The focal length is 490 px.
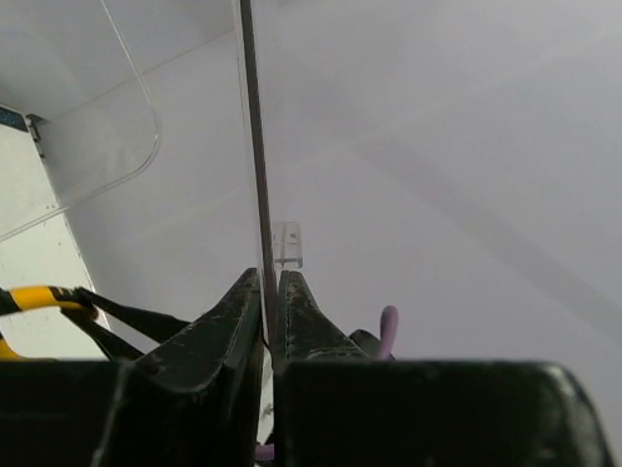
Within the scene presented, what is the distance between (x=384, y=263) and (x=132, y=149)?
18.18 inches

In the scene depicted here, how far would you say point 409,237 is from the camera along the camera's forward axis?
2.520 feet

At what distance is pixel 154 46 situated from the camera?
2.476 ft

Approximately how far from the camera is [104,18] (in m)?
0.639

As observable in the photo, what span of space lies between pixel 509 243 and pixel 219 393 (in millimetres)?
760

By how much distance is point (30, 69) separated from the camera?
2.212 ft

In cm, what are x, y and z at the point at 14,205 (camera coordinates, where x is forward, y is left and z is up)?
(65.6, 40.9, 3.8)

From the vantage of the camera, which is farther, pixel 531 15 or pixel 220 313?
pixel 531 15

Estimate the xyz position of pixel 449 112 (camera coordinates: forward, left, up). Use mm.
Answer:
(759, -213, 187)

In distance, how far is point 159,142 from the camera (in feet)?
2.670

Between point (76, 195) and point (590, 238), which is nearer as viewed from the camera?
point (590, 238)

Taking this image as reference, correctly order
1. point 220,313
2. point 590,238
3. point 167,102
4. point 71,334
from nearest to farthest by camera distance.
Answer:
point 220,313
point 71,334
point 590,238
point 167,102

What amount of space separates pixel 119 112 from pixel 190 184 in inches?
7.07

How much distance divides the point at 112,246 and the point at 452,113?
1.961 feet

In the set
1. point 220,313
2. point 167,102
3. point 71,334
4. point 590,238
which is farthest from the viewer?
point 167,102

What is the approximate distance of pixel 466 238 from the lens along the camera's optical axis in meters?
0.758

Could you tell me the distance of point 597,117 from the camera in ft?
2.404

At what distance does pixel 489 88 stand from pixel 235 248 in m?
0.467

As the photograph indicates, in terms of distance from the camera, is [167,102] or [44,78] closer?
[44,78]

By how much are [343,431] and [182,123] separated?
83.0 cm

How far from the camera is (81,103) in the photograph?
2.698ft

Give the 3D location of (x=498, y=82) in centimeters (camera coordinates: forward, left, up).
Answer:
(75.0, -28.4, 23.0)

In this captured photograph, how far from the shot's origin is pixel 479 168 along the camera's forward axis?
0.754 meters
